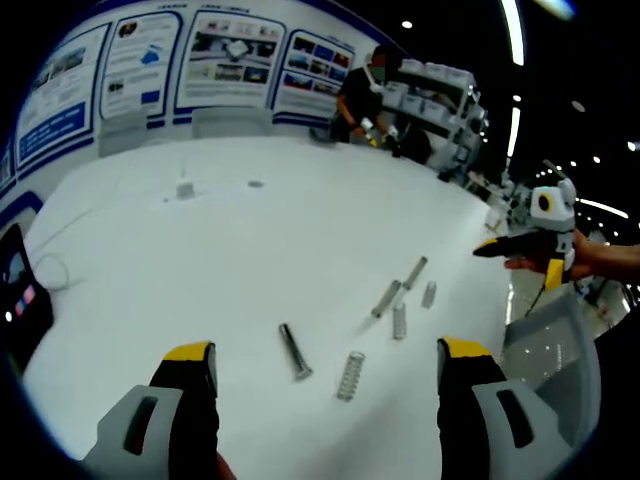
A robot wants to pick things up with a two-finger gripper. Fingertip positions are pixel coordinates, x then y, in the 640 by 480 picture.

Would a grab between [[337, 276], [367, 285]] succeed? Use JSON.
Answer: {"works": false, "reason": "misses"}

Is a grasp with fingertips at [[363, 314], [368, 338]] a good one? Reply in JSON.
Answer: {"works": false, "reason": "misses"}

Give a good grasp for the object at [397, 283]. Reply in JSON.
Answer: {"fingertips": [[383, 290], [388, 310]]}

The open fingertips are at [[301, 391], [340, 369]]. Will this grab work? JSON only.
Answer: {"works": false, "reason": "misses"}

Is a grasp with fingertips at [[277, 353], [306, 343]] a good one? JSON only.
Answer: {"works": true}

